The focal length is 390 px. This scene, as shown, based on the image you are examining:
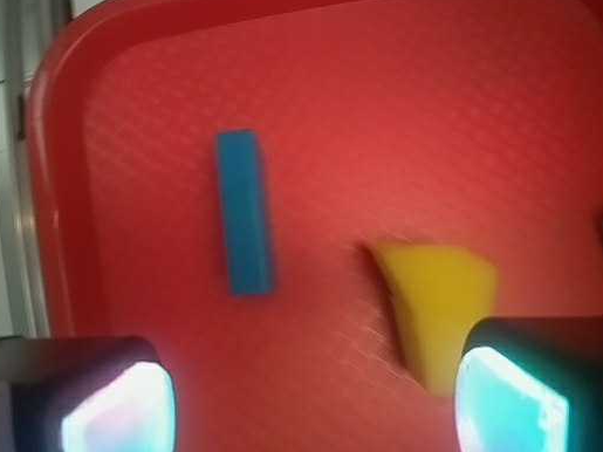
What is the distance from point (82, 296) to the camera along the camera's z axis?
160 millimetres

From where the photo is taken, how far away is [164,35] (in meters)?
0.18

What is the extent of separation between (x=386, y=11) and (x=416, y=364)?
163 mm

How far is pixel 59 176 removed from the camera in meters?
0.16

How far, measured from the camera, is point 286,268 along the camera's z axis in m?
0.17

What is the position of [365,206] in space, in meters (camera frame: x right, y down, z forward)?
(0.029, -0.009, 0.174)

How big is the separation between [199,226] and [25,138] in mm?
94

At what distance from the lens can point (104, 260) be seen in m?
0.17

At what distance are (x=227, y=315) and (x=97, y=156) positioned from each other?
9.4 cm

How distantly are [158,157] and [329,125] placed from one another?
0.08 meters

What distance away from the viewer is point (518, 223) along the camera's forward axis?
17.5 centimetres

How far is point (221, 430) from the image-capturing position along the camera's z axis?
0.535ft

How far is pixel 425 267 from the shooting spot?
0.14 metres

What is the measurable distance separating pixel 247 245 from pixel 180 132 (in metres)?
0.07

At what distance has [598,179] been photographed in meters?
0.18

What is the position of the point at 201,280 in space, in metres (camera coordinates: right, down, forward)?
(-0.043, 0.024, 0.169)

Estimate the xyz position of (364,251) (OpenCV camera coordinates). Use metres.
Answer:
(0.028, 0.011, 0.172)

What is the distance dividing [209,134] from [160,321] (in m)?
0.09
